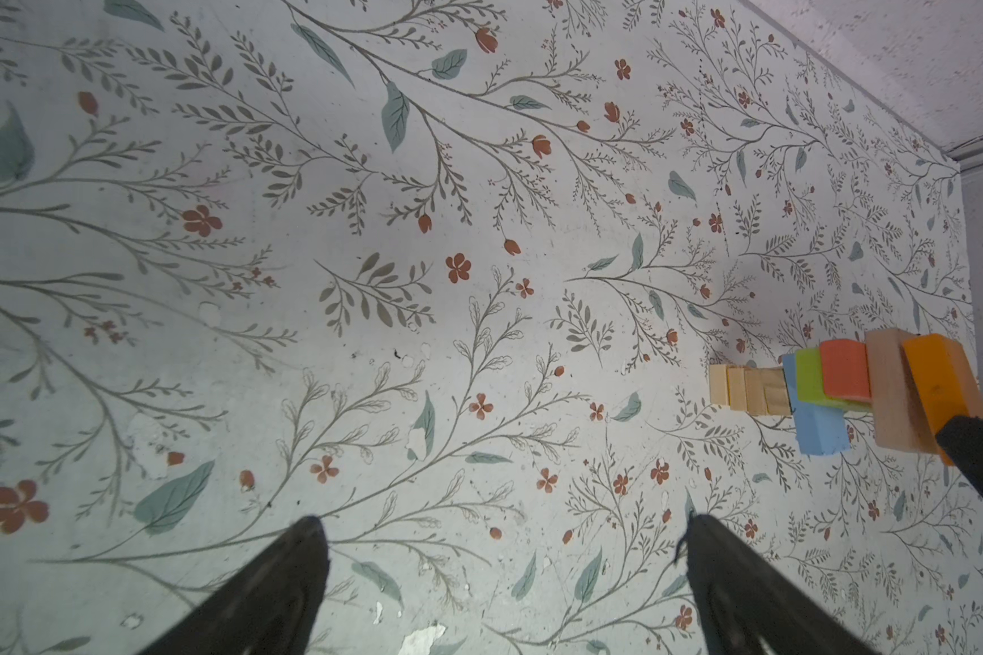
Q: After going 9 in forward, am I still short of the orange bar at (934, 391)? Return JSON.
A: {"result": false}
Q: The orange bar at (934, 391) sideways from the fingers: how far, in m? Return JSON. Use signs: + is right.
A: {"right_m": 0.211}
